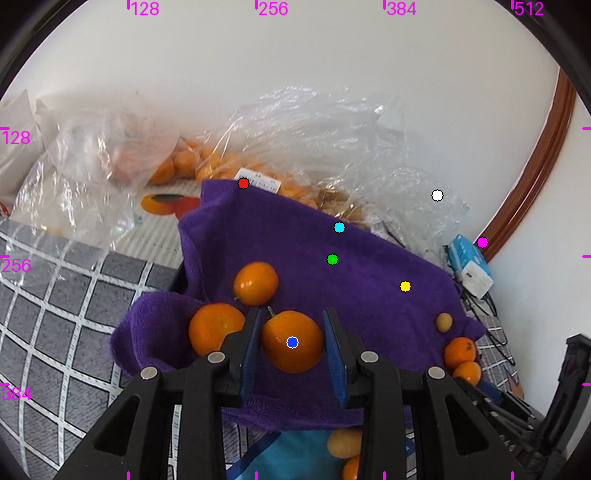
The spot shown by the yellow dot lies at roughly 10.8 in from the camera.
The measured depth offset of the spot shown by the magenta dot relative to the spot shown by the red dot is 10.0 in.
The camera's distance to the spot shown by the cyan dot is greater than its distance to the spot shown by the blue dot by 6.2 in.
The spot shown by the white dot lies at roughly 12.1 in from the camera.
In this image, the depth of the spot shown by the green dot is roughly 10.1 in.
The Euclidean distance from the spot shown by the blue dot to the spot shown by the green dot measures 6.6 in.
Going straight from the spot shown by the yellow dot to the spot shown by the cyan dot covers 4.9 in.
